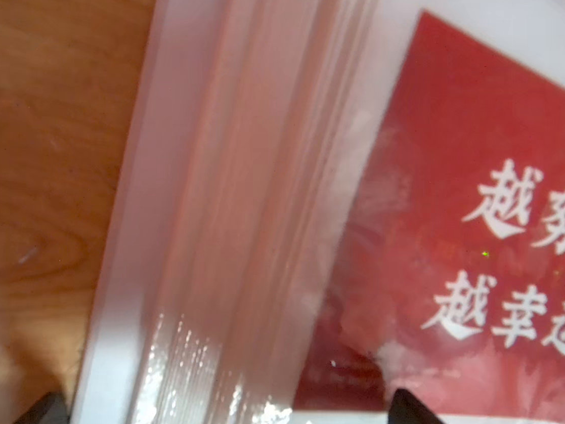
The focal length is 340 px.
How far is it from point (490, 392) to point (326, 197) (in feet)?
0.307

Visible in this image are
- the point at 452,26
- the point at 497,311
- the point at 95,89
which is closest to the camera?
the point at 95,89

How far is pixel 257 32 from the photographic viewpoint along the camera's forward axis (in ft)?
0.277

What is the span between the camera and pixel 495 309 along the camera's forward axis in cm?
12.1

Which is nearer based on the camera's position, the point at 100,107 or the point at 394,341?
the point at 100,107

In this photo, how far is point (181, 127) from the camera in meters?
0.081

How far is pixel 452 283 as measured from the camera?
0.113 metres

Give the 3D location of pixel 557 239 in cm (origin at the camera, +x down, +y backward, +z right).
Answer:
(0.8, -12.1, 8.2)

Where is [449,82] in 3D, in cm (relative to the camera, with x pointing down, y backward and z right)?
(-3.1, -9.8, 4.2)

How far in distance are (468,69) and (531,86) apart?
0.84 inches

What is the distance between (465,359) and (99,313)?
4.51 inches

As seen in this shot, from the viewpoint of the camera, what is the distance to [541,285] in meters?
0.124

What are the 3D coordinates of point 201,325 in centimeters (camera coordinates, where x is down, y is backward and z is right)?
(2.8, -8.8, -2.2)

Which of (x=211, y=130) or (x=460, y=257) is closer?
(x=211, y=130)

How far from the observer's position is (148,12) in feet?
0.240

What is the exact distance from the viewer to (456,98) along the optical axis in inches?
3.92

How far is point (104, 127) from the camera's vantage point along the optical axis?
0.243 ft

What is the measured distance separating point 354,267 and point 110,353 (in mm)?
71

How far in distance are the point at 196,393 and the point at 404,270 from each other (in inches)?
2.66

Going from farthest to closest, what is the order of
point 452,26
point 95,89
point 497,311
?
point 497,311, point 452,26, point 95,89

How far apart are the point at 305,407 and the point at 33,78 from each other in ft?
0.355

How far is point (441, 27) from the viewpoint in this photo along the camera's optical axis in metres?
0.096
